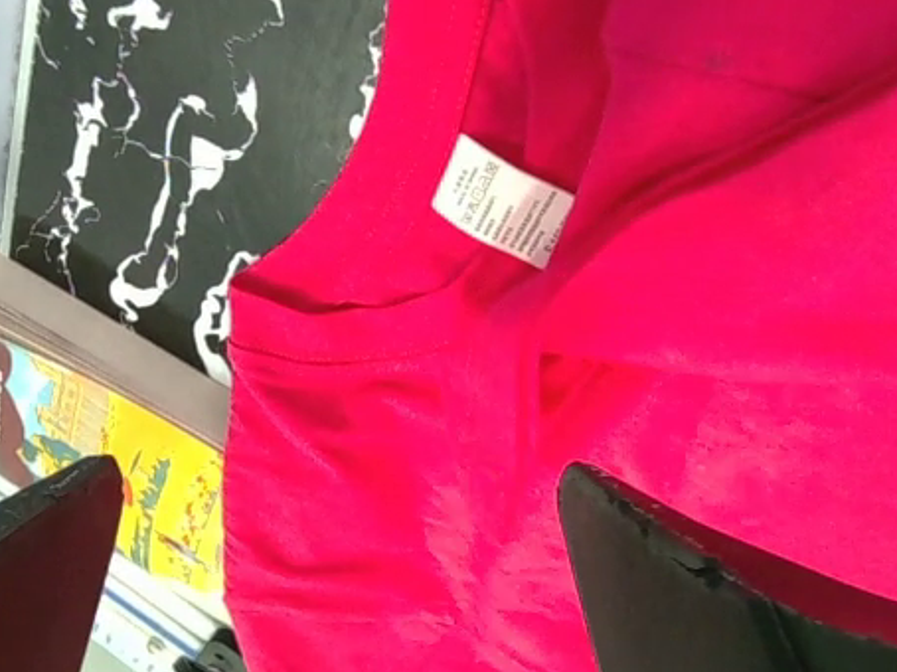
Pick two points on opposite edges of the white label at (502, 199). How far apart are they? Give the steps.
True size ≈ 2.2 cm
Edges: (481, 239), (519, 170)
Size in the image = √((519 − 481)² + (239 − 170)²) = 79 px
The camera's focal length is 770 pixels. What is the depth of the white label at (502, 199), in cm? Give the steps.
Depth = focal length × true size ÷ size in the image = 770 × 2.2 ÷ 79 = 21.4 cm
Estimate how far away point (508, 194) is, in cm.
21.0
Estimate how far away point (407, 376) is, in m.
0.256
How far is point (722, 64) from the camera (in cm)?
16.4
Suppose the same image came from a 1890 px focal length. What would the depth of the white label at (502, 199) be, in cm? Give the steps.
Depth = focal length × true size ÷ size in the image = 1890 × 2.2 ÷ 79 = 52.6 cm
